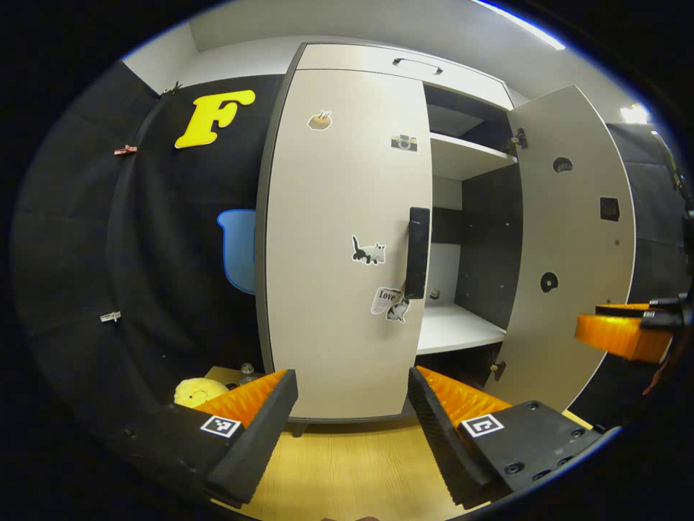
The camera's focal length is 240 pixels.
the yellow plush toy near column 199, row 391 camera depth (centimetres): 43
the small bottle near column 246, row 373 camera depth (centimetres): 47
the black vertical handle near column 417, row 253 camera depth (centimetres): 31
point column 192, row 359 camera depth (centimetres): 71
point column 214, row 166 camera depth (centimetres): 64
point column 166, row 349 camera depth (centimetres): 68
